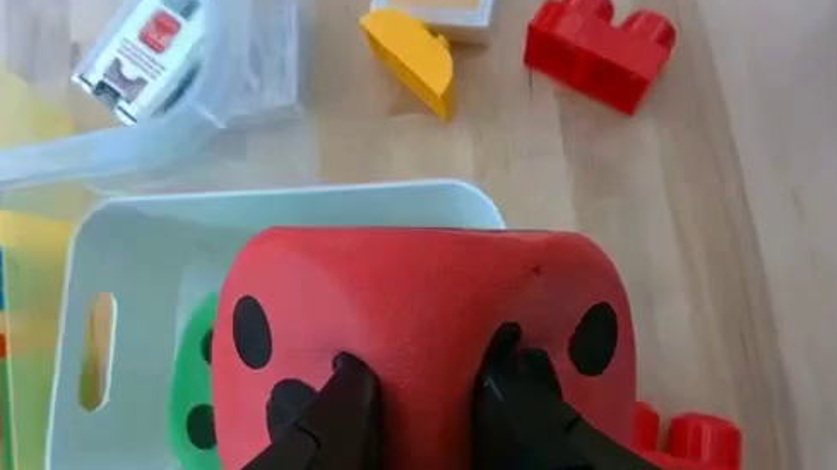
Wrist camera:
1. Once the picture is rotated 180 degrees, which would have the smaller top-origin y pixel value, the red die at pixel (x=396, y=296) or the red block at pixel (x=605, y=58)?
the red die
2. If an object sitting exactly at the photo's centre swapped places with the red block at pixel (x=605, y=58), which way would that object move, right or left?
right
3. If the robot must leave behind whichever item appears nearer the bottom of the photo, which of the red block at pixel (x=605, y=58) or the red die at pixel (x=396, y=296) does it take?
the red block
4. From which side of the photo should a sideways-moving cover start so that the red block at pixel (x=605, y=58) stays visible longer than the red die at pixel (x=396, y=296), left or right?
left
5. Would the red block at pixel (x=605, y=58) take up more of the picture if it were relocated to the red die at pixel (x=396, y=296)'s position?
yes
